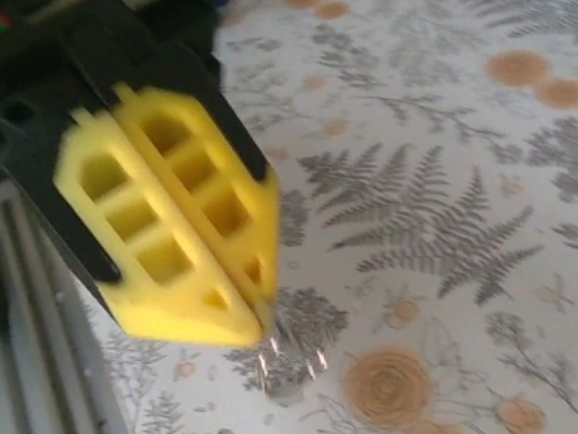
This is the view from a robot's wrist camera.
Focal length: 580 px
How much more distant from the viewpoint is pixel [130, 372] than pixel [94, 199]? 6.5 inches
does pixel [403, 186] sit further than 8 inches away from the lens
Return a boolean. true
Give me the range from the camera to pixel [208, 147]. 5.5 inches
Depth check: which is nearer the camera, pixel [67, 82] or pixel [40, 379]? pixel [67, 82]
How far from pixel [67, 82] is pixel [403, 186]? 9.5 inches
What's the depth of pixel [226, 263] in this frame? 5.3 inches
distance pixel [226, 263] and pixel [94, 199] 1.3 inches
Roughly how far is pixel [130, 372] from pixel [208, 147] in the actual scene? 7.6 inches
